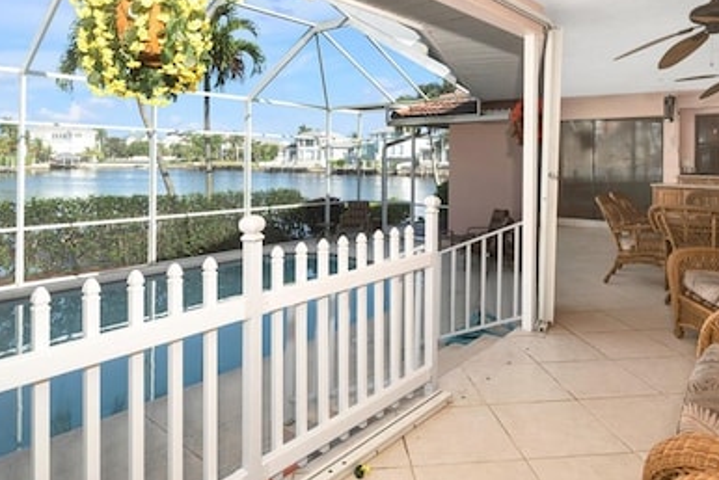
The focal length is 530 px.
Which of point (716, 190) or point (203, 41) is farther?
point (716, 190)

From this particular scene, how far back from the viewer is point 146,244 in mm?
8313

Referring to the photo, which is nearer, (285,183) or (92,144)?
(92,144)

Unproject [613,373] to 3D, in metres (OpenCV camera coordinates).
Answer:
(1.48, 0.76, 3.17)

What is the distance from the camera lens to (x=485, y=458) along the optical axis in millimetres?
2286

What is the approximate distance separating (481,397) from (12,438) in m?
2.65

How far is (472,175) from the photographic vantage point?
8949 mm

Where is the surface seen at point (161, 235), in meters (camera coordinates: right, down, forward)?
(-3.09, -0.10, 8.41)

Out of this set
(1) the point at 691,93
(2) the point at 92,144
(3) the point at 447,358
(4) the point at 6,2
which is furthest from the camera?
(1) the point at 691,93

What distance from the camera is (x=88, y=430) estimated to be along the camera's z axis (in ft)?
4.94

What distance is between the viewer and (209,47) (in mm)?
1881

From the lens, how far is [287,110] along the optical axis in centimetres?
929

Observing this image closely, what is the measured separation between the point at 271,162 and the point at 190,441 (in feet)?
24.5

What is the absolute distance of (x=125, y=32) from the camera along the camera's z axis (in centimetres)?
166

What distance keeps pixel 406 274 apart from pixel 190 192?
697cm

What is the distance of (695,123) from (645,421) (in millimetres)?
8327

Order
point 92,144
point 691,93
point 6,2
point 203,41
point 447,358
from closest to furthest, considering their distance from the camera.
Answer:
point 203,41 → point 447,358 → point 6,2 → point 92,144 → point 691,93

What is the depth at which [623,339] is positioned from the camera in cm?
376

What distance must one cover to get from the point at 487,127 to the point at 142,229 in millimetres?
5700

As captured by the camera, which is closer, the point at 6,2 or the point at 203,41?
the point at 203,41

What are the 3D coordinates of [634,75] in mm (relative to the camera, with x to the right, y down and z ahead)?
(3849, -2323, 7248)

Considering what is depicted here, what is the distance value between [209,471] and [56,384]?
232cm

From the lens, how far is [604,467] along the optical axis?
2209 millimetres
